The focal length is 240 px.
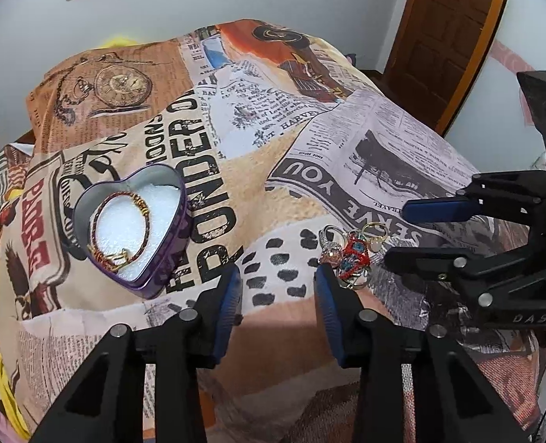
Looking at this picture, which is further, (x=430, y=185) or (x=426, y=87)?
(x=426, y=87)

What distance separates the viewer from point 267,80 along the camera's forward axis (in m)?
0.34

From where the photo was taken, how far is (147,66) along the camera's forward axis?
0.41 meters

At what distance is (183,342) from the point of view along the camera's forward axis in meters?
0.07

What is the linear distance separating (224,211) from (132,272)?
0.09m

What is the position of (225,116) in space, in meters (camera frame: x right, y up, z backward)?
(-0.056, 0.124, -0.260)

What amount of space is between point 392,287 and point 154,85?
52.9 cm

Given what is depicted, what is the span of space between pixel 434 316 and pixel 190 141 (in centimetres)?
26.2

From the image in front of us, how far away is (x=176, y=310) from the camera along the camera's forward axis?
0.489 ft

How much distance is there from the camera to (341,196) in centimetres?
17.7

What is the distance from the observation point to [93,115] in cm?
30.9

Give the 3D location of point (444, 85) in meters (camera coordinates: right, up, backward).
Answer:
(1.280, 0.999, -1.226)

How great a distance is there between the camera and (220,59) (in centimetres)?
49.2

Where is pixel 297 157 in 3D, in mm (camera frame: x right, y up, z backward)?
(21, 54, -196)

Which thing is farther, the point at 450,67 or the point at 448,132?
the point at 450,67

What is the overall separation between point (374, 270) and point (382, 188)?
0.283 feet

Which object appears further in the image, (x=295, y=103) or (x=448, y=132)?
(x=448, y=132)

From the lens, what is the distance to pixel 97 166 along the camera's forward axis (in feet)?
0.69

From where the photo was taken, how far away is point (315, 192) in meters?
0.17

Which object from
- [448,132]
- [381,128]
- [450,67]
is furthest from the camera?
[450,67]

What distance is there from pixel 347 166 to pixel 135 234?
18.3cm

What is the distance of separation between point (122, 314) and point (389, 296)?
18.3 cm

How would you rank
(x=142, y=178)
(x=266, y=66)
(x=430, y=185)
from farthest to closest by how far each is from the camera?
1. (x=266, y=66)
2. (x=430, y=185)
3. (x=142, y=178)
